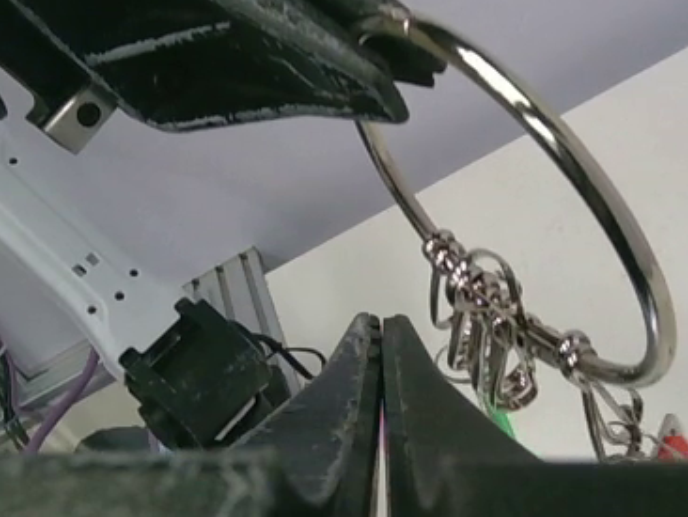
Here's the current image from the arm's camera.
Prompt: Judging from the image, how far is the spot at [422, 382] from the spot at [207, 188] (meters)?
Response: They're about 0.700 meters apart.

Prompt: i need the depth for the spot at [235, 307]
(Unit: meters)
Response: Roughly 0.744 meters.

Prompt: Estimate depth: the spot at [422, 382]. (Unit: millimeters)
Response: It's 105 millimeters away.

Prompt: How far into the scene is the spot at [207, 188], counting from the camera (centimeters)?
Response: That's 78.2 centimeters.

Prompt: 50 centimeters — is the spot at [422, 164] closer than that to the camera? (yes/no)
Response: No.

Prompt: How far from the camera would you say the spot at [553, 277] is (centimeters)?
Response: 58.2 centimeters or so.

